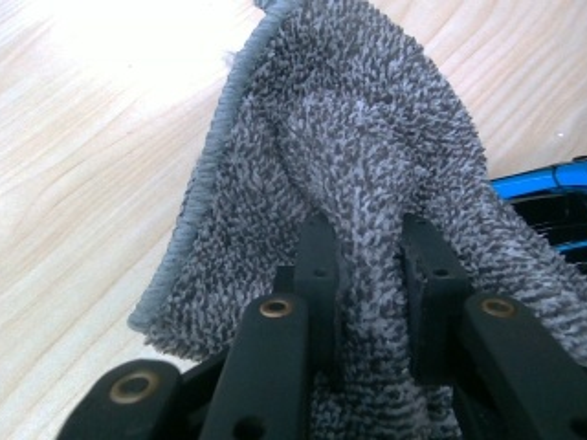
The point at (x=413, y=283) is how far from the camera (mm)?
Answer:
77 millimetres.
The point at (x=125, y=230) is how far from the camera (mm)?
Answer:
168 millimetres.
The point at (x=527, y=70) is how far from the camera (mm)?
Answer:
177 millimetres.
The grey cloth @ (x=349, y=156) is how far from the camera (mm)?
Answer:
94 millimetres.
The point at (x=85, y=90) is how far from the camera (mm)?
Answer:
195 millimetres.
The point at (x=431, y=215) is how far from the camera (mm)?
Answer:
101 millimetres.
